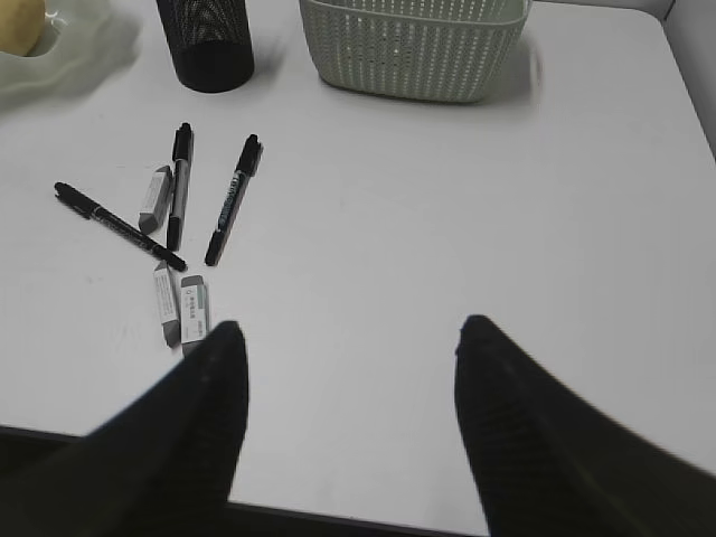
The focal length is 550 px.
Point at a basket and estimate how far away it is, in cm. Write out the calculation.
Position in the image: (408, 49)
Edge pixels: (310, 51), (509, 51)
Size in the image = 509 - 310 = 199 px
True size ≈ 17.2 cm
Depth = focal length · true size / size in the image = 550 · 17.2 / 199 = 47.5 cm
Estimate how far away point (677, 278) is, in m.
0.389
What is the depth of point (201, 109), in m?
0.491
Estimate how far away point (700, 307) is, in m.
0.376
